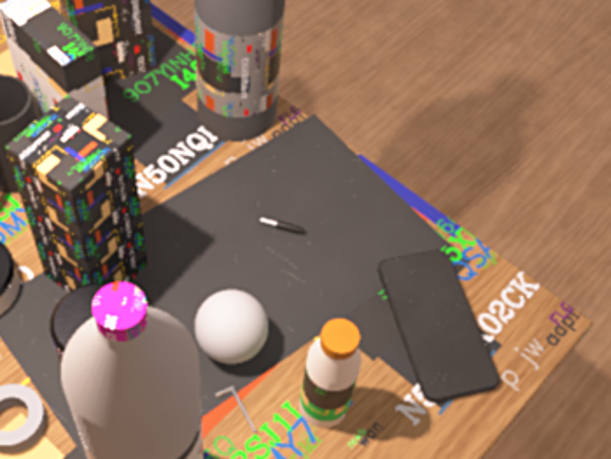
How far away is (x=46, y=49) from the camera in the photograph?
0.787 meters

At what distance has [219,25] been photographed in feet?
2.770

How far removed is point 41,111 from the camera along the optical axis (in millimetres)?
893

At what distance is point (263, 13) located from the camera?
836mm

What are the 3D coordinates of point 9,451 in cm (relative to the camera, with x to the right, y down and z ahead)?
(-25.5, 19.1, 76.1)

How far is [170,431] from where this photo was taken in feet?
1.873

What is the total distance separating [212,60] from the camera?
0.887 metres

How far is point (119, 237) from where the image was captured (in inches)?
31.41

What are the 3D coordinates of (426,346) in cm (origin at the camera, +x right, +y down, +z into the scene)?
(11.3, 11.0, 84.8)

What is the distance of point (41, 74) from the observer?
0.831m

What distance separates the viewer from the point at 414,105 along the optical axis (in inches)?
75.61

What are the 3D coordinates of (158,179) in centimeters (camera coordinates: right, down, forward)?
(-15.6, -5.2, 94.2)
